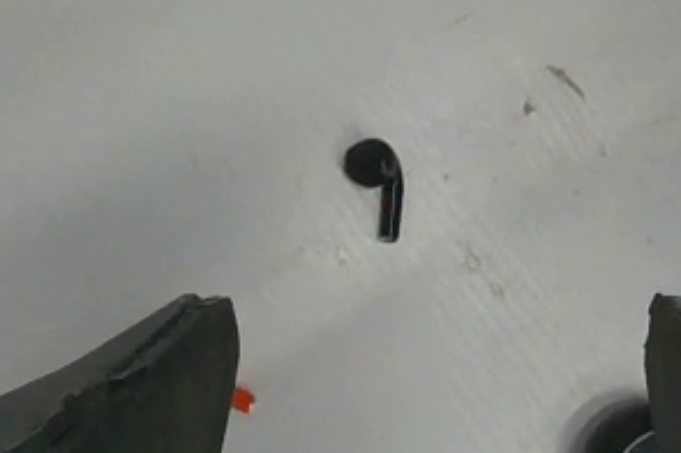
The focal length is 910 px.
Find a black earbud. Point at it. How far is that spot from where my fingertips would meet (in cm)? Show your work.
Where the fingertips would meet: at (435, 313), depth ≈ 14.9 cm
Black earbud: at (370, 160), depth ≈ 28.5 cm
Forward = object depth - fingertip depth = 28.5 - 14.9 = 13.6 cm
Right of the fingertips ≈ -2.0 cm
Down from the fingertips ≈ -3.1 cm
Straight-line distance = √(forward² + right² + down²) = √(13.6² + (-2.0)² + (-3.1)²) = 14.1 cm
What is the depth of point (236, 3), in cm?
28.3
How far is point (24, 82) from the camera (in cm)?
27.0
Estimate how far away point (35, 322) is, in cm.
26.8
